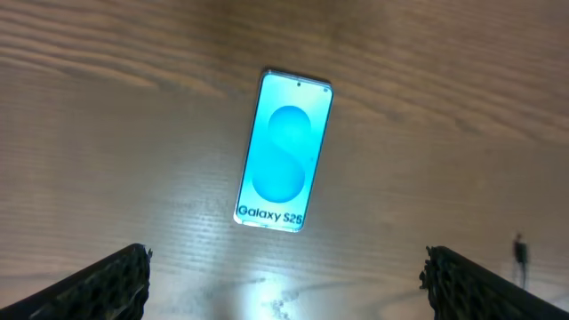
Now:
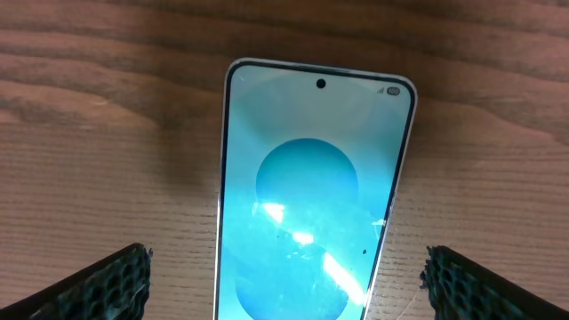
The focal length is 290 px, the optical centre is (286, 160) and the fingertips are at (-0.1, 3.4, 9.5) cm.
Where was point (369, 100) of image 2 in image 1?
[316, 93]
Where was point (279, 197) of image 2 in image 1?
[278, 130]
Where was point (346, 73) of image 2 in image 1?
[308, 81]
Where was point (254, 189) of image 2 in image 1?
[267, 126]
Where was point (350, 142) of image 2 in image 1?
[308, 109]
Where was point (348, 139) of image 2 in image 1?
[308, 107]
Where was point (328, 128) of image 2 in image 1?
[300, 102]
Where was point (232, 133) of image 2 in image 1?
[261, 101]
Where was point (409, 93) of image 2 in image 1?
[331, 92]
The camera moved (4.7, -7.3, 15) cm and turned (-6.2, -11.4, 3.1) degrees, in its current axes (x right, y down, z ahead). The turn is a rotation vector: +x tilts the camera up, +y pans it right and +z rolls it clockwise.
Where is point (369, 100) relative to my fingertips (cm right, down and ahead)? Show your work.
Same point in image 1: (316, 93)
Lens distortion: small
Without the rotation = (316, 93) rotated by (6.2, 11.4, -3.1) degrees = (373, 52)
Shift in y = 52 - 100 = -48 px
Pixels from centre = 52 - 160 = -108 px
Depth = (focal length · move down - pixels from centre · move ahead) / shift = (290 · (-7.3) - (-108) · 15) / (-48) = (-2117 - (-1620)) / (-48) = -497 / (-48) = 10.4 cm
Right of the camera = (x - centre x) · depth / focal length = (369 - 286) · 10.4 / 290 = 3.0 cm
Down from the camera = (y - centre y) · depth / focal length = (100 - 160) · 10.4 / 290 = -2.2 cm
Offset = (right, down, depth) - fingertips = (3.0, -2.2, 10.4) - (-0.1, 3.4, 9.5) = (3.1, -5.6, 0.9) cm
Between the fingers? no
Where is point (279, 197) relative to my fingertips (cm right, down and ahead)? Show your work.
Same point in image 1: (278, 130)
Lens distortion: small
Without the rotation = (278, 130) rotated by (6.2, 11.4, -3.1) degrees = (334, 96)
Shift in y = 96 - 197 = -101 px
Pixels from centre = 96 - 160 = -64 px
Depth = (focal length · move down - pixels from centre · move ahead) / shift = (290 · (-7.3) - (-64) · 15) / (-101) = (-2117 - (-960)) / (-101) = -1157 / (-101) = 11.5 cm
Right of the camera = (x - centre x) · depth / focal length = (279 - 286) · 11.5 / 290 = -0.3 cm
Down from the camera = (y - centre y) · depth / focal length = (197 - 160) · 11.5 / 290 = 1.5 cm
Offset = (right, down, depth) - fingertips = (-0.3, 1.5, 11.5) - (-0.1, 3.4, 9.5) = (-0.2, -1.9, 2.0) cm
Between the fingers? no
